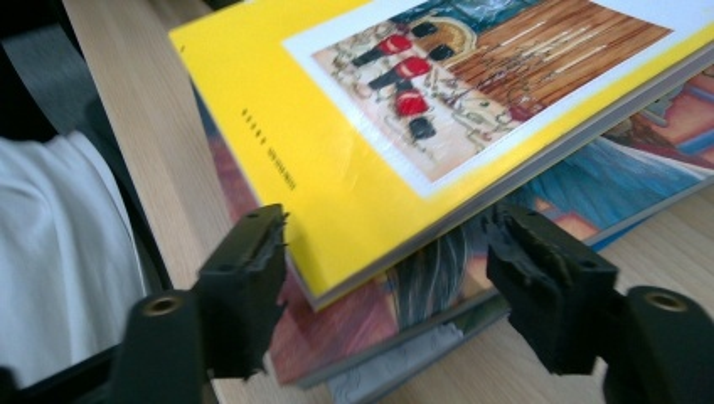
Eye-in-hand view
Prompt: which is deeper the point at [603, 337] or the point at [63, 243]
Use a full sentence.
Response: Between the point at [63, 243] and the point at [603, 337], the one that lies farther from the camera is the point at [63, 243].

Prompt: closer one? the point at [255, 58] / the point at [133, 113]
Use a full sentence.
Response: In the depth comparison of the point at [255, 58] and the point at [133, 113], the closer one is the point at [255, 58].

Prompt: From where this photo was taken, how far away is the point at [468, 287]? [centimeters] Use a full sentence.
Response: The distance between the lens and the point at [468, 287] is 11.0 centimetres.

